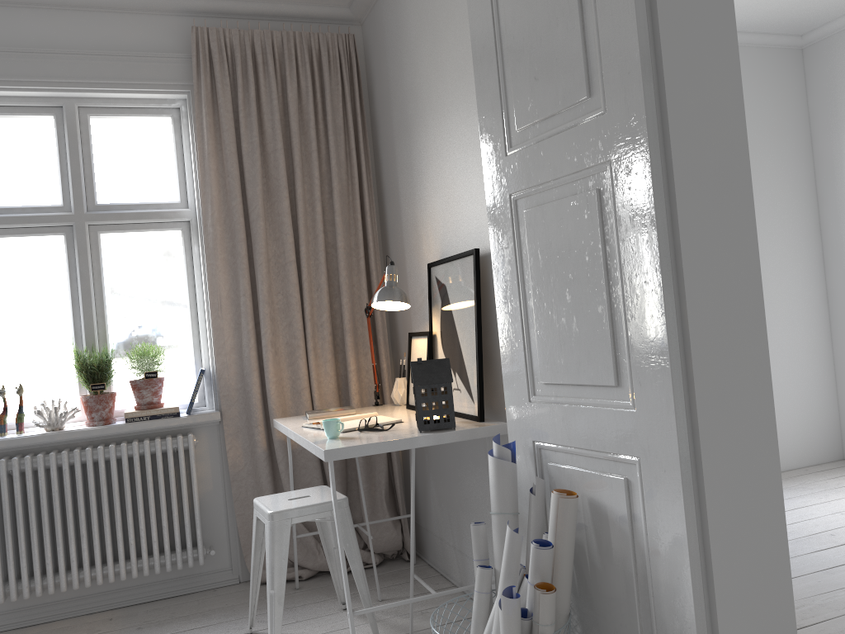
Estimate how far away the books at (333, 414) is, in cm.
323.5
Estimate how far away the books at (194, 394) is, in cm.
346.7
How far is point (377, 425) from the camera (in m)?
2.596
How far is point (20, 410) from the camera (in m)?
3.191
